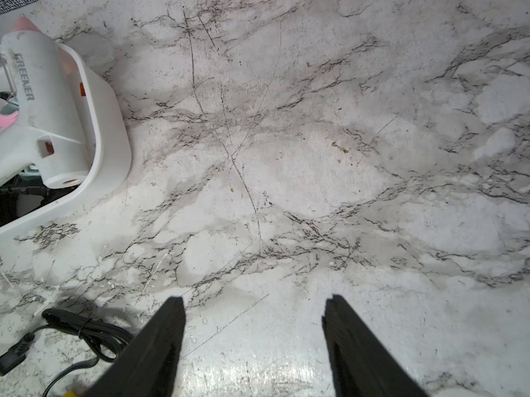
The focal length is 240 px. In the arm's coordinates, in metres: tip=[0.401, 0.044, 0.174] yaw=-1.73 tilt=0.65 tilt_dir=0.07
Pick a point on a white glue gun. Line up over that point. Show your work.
White glue gun: at (42, 140)
Going straight down, the gripper lands at: (281, 254)
Offset right in the picture ≈ -0.204 m
Offset up in the picture ≈ 0.095 m
Picture right, in the arm's axes = (cos(yaw), sin(yaw)) = (cos(-1.73), sin(-1.73)) = (-0.159, -0.987)
Picture up, in the arm's axes = (-sin(yaw), cos(yaw)) = (0.987, -0.159)
Move = offset right × picture right + offset up × picture up = -0.204 × (-0.159, -0.987) + 0.095 × (0.987, -0.159) = (0.126, 0.186) m
Goal = tip + move = (0.401, 0.044) + (0.126, 0.186) = (0.527, 0.230) m
Length of the move = √(0.126² + 0.186²) = 0.225 m
Lined up to begin with (within 0.02 m)? 0.225 ≥ 0.02, so no
